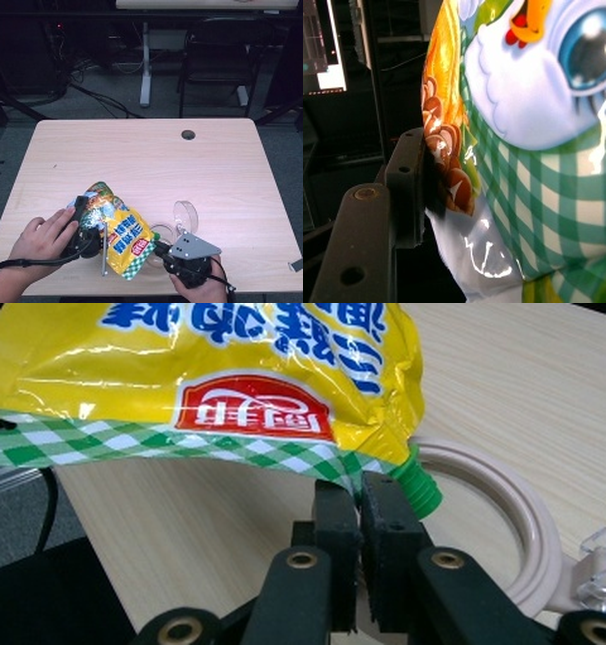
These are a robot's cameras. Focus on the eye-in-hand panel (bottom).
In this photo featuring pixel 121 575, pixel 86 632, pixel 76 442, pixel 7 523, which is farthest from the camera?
pixel 7 523

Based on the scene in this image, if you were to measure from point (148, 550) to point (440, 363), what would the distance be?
312 mm

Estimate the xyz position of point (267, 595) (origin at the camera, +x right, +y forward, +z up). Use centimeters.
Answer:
(-0.6, 6.1, -2.0)

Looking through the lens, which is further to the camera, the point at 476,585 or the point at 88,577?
the point at 88,577

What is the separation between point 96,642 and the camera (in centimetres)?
26.4

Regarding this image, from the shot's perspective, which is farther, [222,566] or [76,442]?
[222,566]

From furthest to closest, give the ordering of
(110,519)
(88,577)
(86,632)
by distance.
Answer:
(88,577) → (86,632) → (110,519)

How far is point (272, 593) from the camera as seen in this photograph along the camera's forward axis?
6.1 cm

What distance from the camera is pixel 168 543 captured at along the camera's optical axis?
8.96 inches

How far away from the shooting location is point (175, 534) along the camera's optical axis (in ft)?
0.76

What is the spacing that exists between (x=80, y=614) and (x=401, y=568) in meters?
0.29

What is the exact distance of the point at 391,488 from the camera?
0.298 feet

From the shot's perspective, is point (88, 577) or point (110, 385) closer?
point (110, 385)

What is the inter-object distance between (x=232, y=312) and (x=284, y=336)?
0.059 feet

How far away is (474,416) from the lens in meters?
0.31

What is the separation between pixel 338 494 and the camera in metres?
0.09

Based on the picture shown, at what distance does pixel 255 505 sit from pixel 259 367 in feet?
0.50

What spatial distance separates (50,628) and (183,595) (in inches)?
5.64

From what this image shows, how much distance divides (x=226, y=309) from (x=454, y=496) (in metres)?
0.19

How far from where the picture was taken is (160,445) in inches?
3.58

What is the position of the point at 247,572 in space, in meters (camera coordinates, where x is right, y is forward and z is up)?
(-0.031, 0.212, -0.056)

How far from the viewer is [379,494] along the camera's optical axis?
0.09 metres

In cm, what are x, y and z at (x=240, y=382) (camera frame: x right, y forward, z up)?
(-1.7, 10.3, 2.5)
